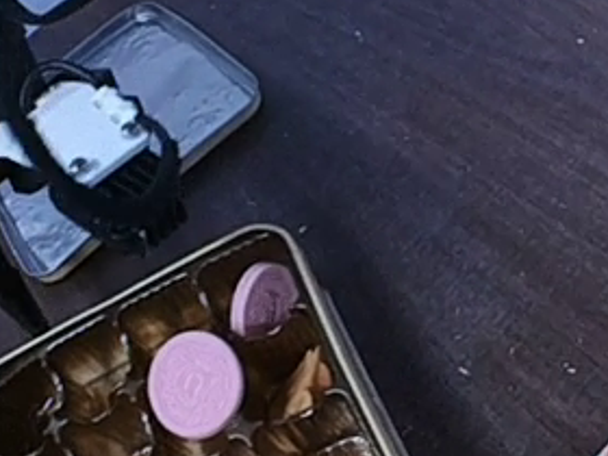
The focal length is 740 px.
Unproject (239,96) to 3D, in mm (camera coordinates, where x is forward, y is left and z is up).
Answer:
(469, 42, 84)

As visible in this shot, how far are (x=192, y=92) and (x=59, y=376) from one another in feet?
0.75

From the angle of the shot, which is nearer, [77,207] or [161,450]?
[77,207]

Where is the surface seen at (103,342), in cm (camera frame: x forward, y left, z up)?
(32.6, 9.2, -5.1)

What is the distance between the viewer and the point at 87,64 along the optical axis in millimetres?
548

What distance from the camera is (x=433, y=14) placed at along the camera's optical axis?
18.17 inches

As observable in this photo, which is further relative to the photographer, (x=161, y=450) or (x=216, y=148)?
(x=216, y=148)

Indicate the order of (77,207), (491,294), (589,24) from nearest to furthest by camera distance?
(77,207) < (491,294) < (589,24)

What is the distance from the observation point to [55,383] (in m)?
0.32

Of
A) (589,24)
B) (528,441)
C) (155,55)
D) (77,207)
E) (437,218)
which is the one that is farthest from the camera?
(155,55)

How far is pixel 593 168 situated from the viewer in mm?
359

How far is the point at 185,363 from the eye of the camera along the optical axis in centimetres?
30.3

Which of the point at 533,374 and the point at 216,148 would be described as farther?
the point at 216,148

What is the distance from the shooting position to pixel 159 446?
0.30 m

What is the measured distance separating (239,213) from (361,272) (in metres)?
0.09

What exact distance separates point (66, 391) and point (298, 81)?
243 mm

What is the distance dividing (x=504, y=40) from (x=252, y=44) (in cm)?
17.2

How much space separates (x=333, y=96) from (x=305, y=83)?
25 millimetres

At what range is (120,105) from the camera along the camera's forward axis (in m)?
0.29

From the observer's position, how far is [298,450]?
0.28 meters

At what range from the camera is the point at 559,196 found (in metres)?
0.36

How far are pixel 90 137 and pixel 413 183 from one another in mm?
181

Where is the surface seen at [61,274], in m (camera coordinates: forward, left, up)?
(0.428, 0.146, -0.027)
